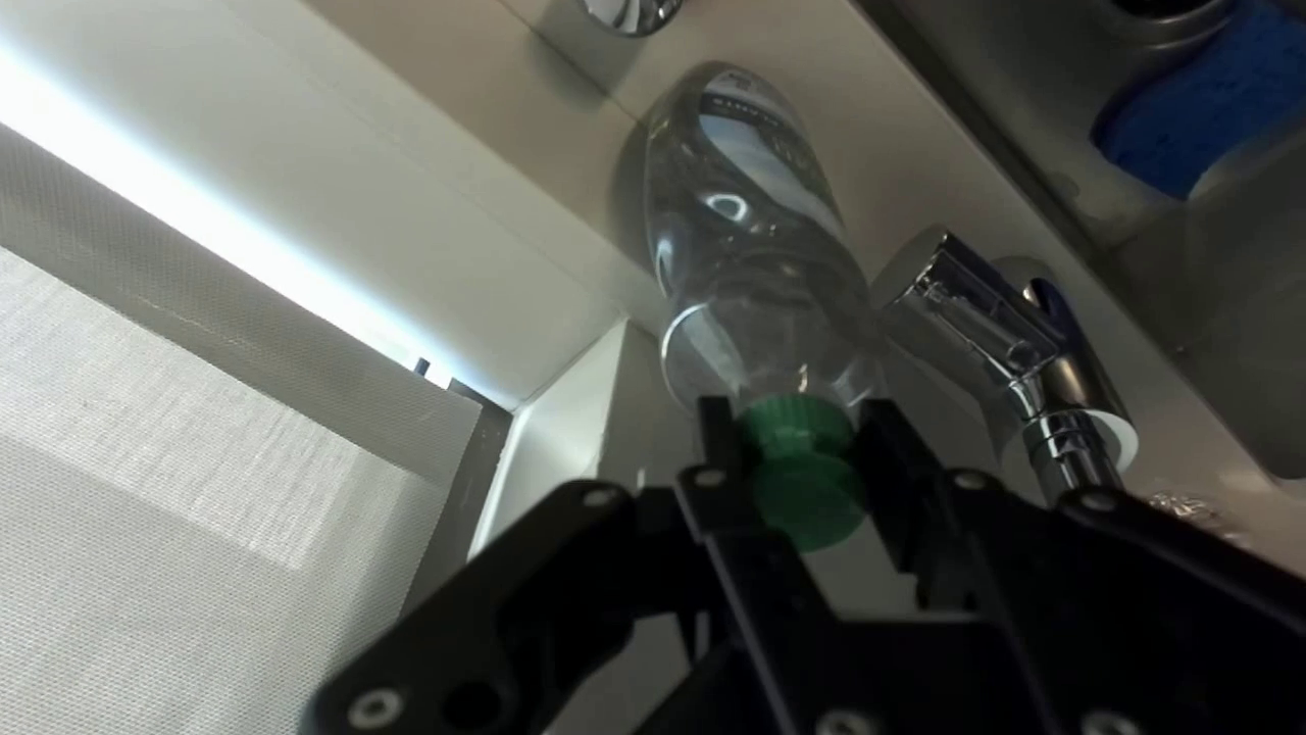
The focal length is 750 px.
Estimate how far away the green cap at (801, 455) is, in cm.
16.1
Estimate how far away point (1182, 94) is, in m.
0.46
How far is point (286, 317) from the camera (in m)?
0.29
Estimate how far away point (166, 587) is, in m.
0.22
